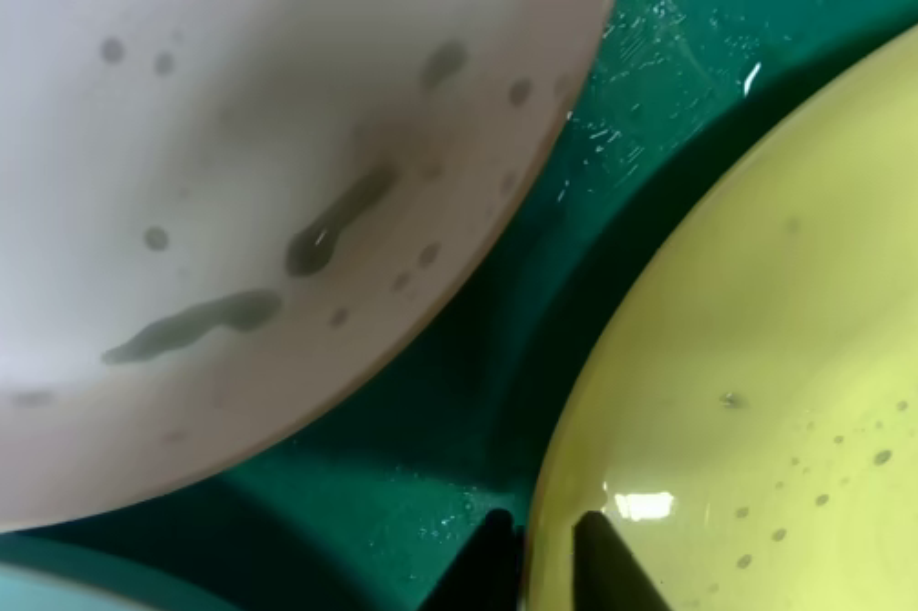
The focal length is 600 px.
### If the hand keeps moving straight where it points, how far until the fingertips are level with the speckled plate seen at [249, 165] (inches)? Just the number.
0.5

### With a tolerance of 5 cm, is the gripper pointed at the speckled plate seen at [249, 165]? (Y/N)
N

